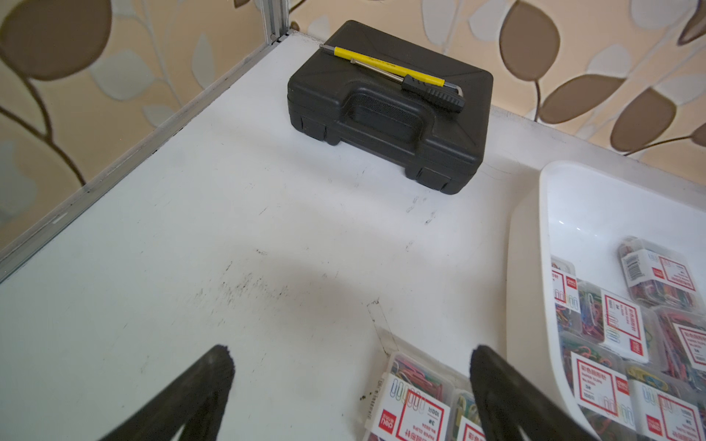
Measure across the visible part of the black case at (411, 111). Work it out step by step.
Real size ≈ 22.3 cm
Opposite edges: (299, 68), (485, 139)
Apparent size = sqrt((485 - 299)^2 + (139 - 68)^2) = 199 px
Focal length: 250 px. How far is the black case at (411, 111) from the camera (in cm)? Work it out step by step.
Distance from the camera = focal length * real size / apparent size = 250 * 22.3 / 199 = 28.0 cm
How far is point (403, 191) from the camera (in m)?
0.301
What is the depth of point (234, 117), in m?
0.324
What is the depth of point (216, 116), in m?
0.320
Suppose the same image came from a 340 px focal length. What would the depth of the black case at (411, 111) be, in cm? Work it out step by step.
Distance from the camera = focal length * real size / apparent size = 340 * 22.3 / 199 = 38.1 cm
